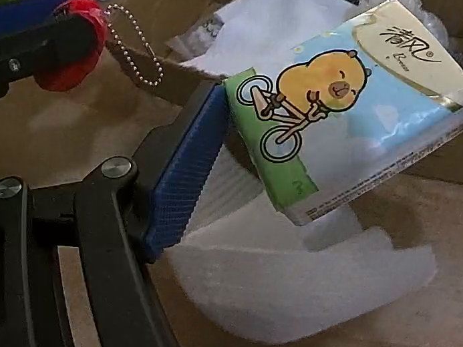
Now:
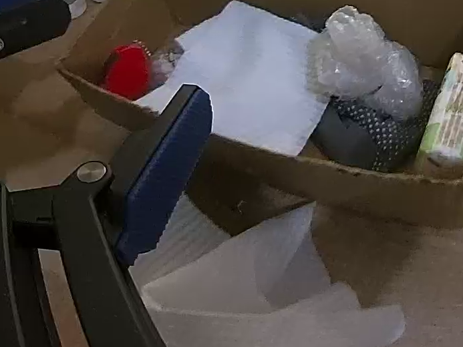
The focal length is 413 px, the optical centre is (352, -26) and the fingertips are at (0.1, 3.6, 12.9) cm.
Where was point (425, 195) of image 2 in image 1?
[452, 155]
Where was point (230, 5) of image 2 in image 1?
out of view
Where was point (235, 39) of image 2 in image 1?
[273, 11]
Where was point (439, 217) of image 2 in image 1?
out of view
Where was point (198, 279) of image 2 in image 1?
[243, 224]
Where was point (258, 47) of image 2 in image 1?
[296, 16]
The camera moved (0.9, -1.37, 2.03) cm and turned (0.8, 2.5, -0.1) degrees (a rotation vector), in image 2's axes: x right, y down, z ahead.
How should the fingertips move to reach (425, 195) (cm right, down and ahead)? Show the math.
Same point in image 1: (452, 155)
Lens distortion: too large to triangulate
Depth ≈ 14.7 cm
Right of the camera ≈ 2.9 cm
Down from the camera ≈ 8.9 cm
Offset = (right, down, depth) − fingertips = (2.9, 8.9, 14.7) − (0.1, 3.6, 12.9) = (2.8, 5.3, 1.8) cm
Would the fingertips close on that exact spot? no
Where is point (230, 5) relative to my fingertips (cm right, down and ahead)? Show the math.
Same point in image 1: out of view, so can't triangulate
Depth ≈ 28.4 cm
Right of the camera ≈ -8.7 cm
Down from the camera ≈ 2.2 cm
Offset = (right, down, depth) − fingertips = (-8.7, 2.2, 28.4) − (0.1, 3.6, 12.9) = (-8.8, -1.4, 15.5) cm
Would the fingertips close on that exact spot? no
